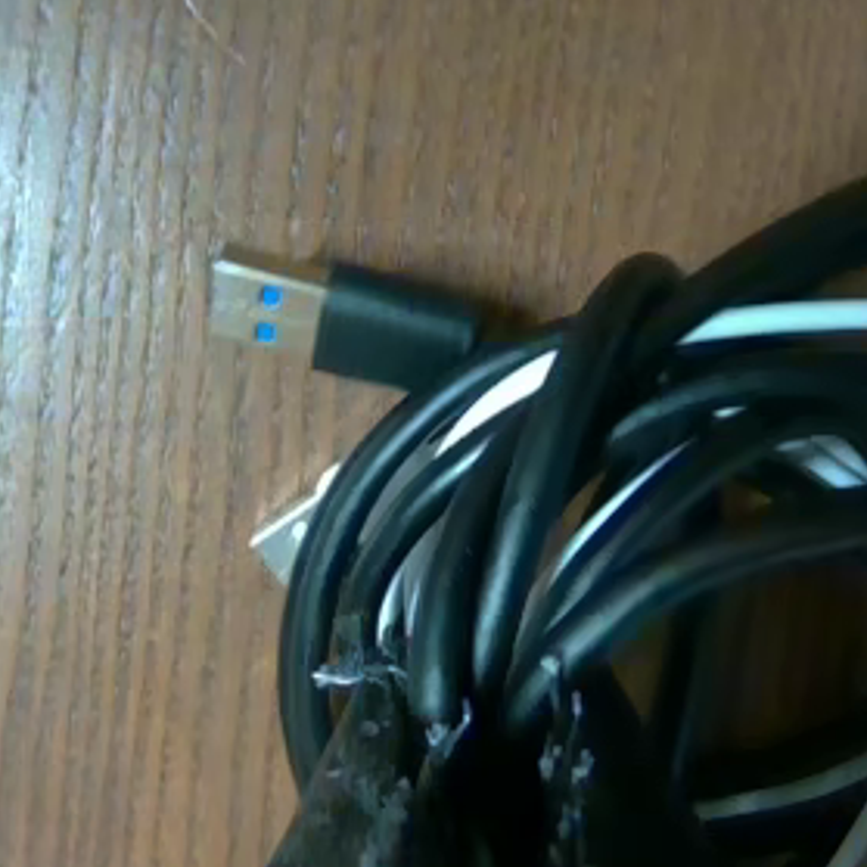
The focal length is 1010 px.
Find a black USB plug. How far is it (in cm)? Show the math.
Position in the image: (377, 327)
Edges: (328, 372), (355, 266)
Apparent size = sqrt((355 - 328)^2 + (372 - 266)^2) = 109 px
True size ≈ 1.4 cm
Distance from the camera = focal length * true size / apparent size = 1010 * 1.4 / 109 = 13.0 cm
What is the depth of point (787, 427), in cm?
11.3
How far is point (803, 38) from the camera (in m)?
0.14
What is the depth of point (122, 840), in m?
0.14
